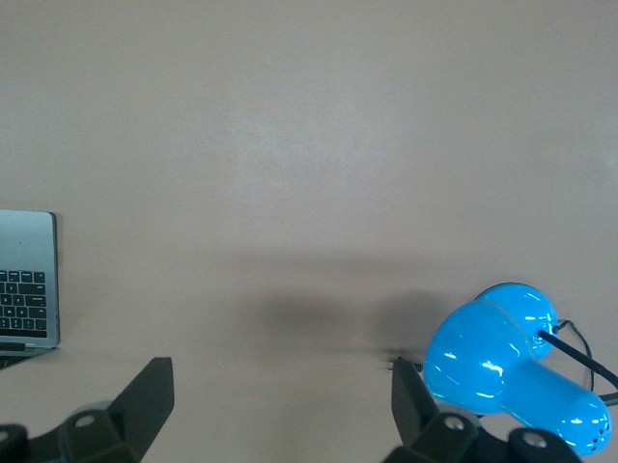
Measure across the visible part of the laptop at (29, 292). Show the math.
Physical span ~ 22.7 cm
Edge pixels: (29, 210), (29, 357)
Span in the image = 357 - 210 = 147 px
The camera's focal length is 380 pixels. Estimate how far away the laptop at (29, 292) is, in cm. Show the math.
Distance = focal length * physical span / span in the image = 380 * 22.7 / 147 = 58.7 cm
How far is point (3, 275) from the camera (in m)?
0.556
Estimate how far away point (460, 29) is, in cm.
51.9
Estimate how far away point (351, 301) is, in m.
0.564
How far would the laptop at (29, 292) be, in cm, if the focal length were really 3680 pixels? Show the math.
Distance = focal length * physical span / span in the image = 3680 * 22.7 / 147 = 568.3 cm
